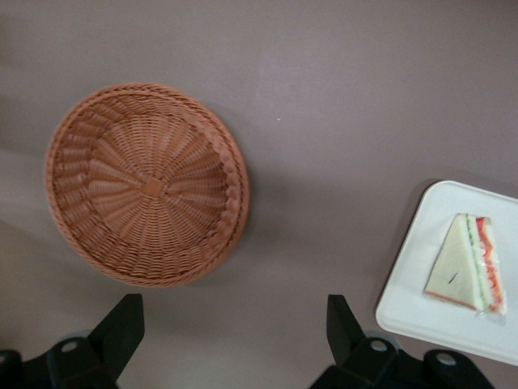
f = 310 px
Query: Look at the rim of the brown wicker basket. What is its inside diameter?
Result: Approximately 27 cm.
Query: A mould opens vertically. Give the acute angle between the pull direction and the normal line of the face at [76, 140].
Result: Approximately 60°.
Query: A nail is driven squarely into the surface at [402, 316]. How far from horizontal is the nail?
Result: Approximately 88°.
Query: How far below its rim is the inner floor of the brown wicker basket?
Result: Approximately 4 cm.
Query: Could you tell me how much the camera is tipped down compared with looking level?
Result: Approximately 77°.
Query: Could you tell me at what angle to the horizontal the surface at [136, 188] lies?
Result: Approximately 1°.
